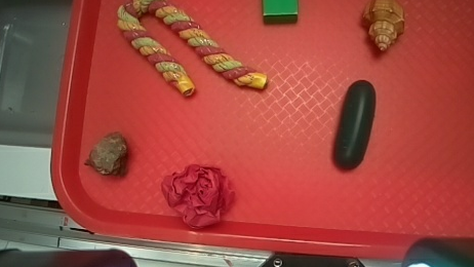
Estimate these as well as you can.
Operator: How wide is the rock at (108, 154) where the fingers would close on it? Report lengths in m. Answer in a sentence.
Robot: For the rock at (108, 154), the width is 0.029 m.
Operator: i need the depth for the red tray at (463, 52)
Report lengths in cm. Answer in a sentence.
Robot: The red tray at (463, 52) has a depth from the camera of 29.7 cm.
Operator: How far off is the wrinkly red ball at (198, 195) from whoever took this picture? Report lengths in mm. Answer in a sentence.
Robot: The wrinkly red ball at (198, 195) is at a depth of 258 mm.
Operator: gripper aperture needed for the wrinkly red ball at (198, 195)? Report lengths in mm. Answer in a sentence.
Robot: In reality, the wrinkly red ball at (198, 195) is 46 mm wide.
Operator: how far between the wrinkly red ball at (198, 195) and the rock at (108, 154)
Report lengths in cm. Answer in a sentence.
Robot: The vector from the wrinkly red ball at (198, 195) to the rock at (108, 154) has a length of 8.2 cm.
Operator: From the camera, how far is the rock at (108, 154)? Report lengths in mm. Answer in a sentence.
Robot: The rock at (108, 154) appears at a camera distance of 270 mm.
